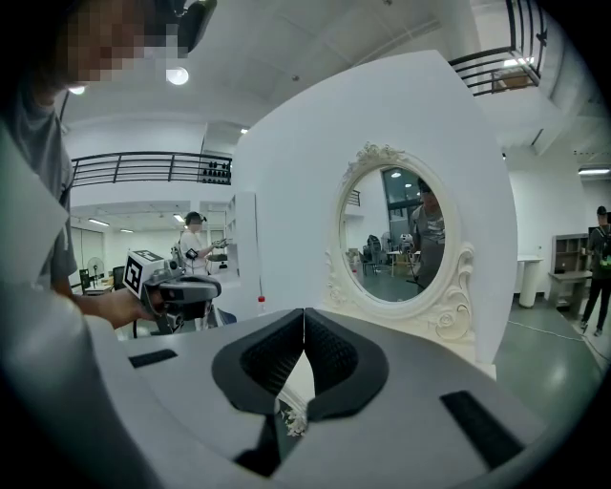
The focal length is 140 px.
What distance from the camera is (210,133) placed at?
3.327 meters

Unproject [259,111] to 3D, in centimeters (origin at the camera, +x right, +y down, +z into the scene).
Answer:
(-141.3, -390.1, 332.8)

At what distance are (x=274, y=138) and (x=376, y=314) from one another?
5.366 feet

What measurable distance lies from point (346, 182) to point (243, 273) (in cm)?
151.1

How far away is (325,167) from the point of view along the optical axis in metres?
0.743

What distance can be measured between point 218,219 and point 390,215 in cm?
430.6

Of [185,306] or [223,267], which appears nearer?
[185,306]

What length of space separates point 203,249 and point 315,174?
5.457 feet

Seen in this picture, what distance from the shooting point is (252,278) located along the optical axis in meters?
1.681

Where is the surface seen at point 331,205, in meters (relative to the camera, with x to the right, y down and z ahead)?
(0.130, -0.186, 0.726)

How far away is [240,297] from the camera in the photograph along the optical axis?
158.3 centimetres

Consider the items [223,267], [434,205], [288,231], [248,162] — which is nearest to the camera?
[434,205]

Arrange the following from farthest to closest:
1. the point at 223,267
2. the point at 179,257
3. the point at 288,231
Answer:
1. the point at 223,267
2. the point at 179,257
3. the point at 288,231

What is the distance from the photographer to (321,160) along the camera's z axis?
2.501 ft

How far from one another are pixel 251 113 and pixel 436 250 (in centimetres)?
524.2

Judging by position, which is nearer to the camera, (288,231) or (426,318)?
(426,318)

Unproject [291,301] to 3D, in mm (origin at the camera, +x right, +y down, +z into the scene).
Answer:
(-122, 487, 1129)

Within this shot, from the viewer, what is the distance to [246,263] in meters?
1.651

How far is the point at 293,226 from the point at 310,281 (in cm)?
40.0

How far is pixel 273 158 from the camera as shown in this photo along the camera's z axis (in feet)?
4.129

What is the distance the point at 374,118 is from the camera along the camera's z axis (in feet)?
1.549

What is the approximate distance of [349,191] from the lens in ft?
2.091

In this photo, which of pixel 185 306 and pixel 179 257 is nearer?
pixel 185 306
